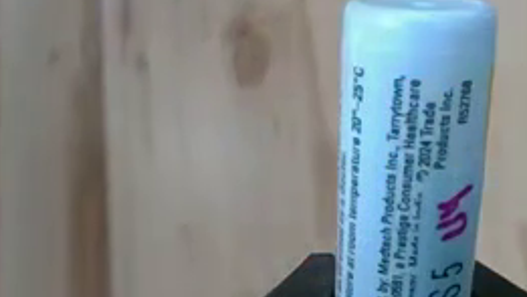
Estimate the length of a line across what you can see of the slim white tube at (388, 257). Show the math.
Actual size ≈ 1.7 cm
Endpoints: (337, 255), (472, 262)
Size in the image = √((472 - 337)² + (262 - 255)²) = 135 px
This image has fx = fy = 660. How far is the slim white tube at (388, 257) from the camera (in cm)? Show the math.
Distance from the camera = focal length · actual size / size in the image = 660 · 1.7 / 135 = 8.3 cm
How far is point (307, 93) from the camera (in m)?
0.307
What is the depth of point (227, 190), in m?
0.288
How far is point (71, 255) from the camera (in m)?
0.267
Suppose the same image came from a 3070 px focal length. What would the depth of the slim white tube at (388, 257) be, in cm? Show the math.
Distance from the camera = focal length · actual size / size in the image = 3070 · 1.7 / 135 = 38.7 cm
